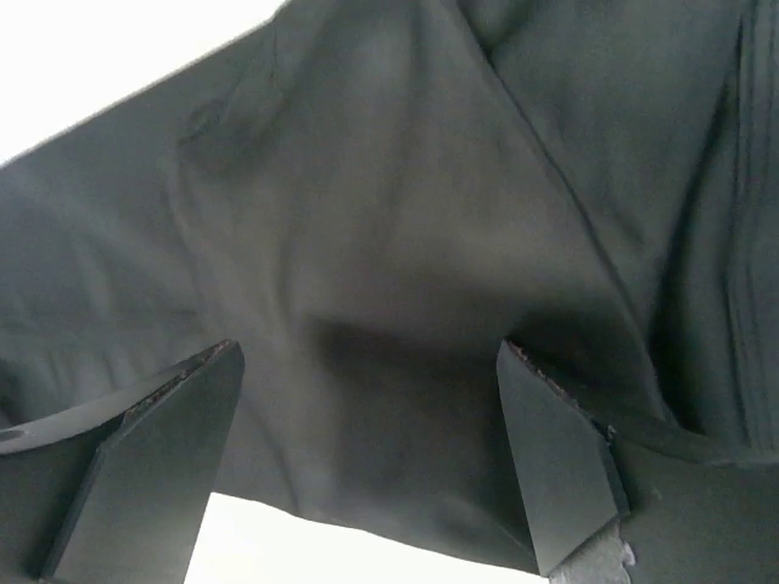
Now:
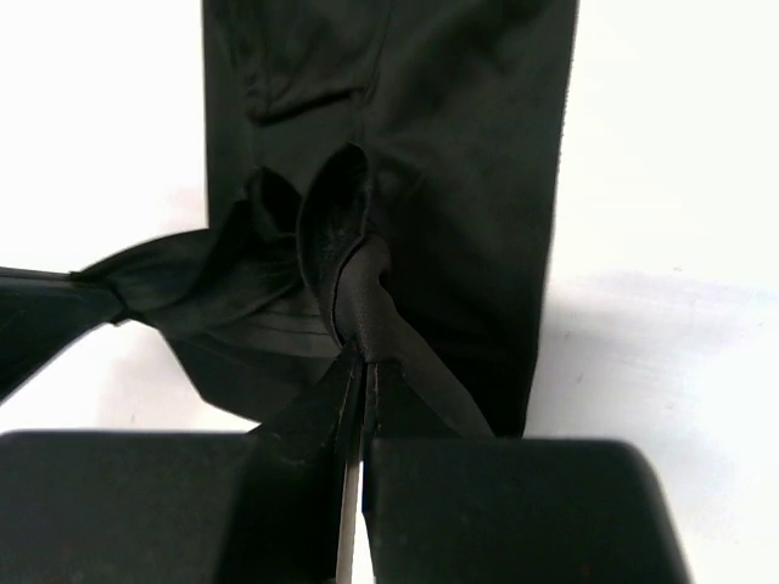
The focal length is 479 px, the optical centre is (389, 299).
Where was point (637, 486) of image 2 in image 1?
on the gripper
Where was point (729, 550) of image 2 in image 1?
out of view
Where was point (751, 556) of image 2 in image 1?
out of view
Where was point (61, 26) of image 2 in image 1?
out of view
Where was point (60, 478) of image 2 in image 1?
on the gripper
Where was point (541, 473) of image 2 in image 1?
on the gripper
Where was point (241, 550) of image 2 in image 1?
on the gripper
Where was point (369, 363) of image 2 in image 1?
on the gripper
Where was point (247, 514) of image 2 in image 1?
on the gripper
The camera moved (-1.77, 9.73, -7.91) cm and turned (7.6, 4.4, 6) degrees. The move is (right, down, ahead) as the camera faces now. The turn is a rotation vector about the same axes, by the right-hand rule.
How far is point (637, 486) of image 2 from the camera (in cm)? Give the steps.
Match in image 1: it moves with the camera, so can't triangulate
Depth by eye: about 3.2 cm
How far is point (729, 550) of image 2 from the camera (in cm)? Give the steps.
Match in image 1: out of view, so can't triangulate
Depth by eye: about 22.2 cm
